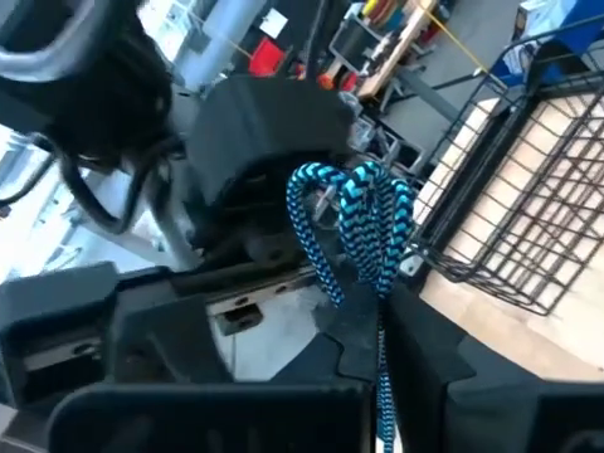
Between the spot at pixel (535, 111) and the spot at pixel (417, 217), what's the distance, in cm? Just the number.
24.7

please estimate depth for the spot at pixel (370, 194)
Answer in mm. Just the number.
97

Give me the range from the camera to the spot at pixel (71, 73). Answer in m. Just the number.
0.165

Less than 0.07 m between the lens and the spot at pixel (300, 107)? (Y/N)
N

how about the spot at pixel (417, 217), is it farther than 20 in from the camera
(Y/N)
Y

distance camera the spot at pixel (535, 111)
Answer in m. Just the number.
0.579

